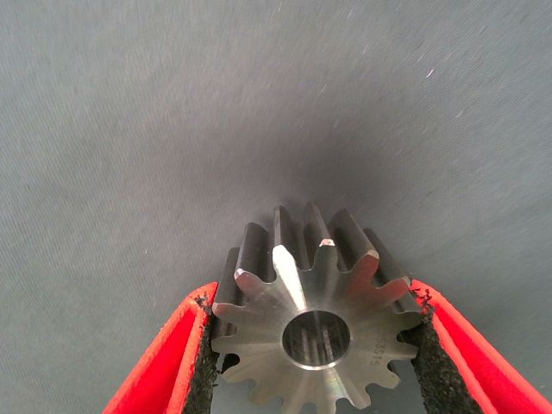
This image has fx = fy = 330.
Would you say the point at pixel (314, 319) sits under 40 mm away from the camera?
Answer: No
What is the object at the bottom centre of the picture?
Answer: It is a metal gear with a round hole through its middle.
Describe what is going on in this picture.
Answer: A gripper with red fingers and worn black pads is holding a shiny metal gear at the bottom of the view. Behind it is a plain grey surface that looks like cloth, with a few pale specks on it.
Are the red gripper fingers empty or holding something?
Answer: They are holding something between them.
